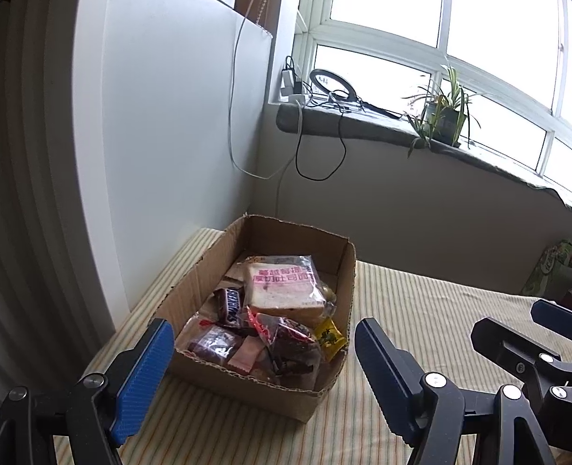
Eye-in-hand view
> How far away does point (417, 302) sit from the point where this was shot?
40.7 centimetres
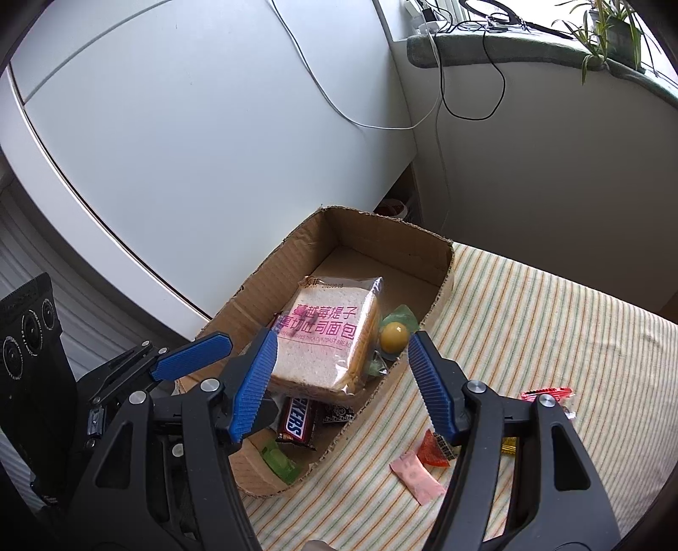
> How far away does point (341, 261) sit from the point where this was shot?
31.2 centimetres
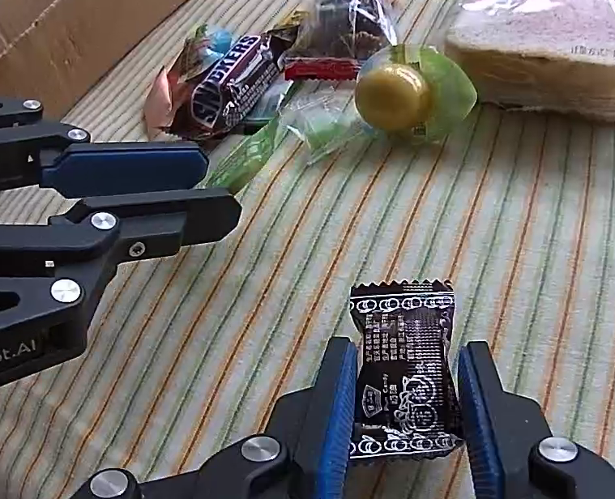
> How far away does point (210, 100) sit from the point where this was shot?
20.9 centimetres
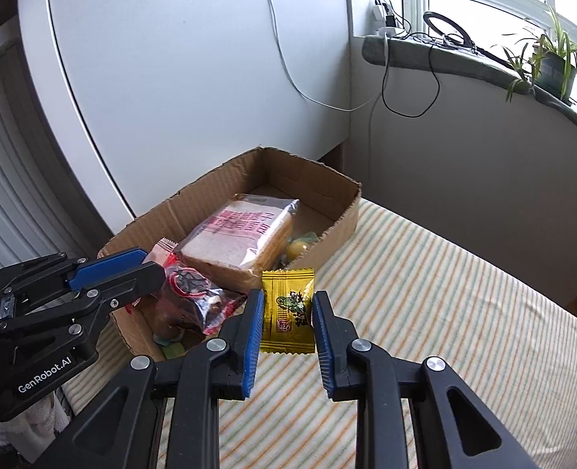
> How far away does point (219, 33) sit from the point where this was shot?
27.3 centimetres
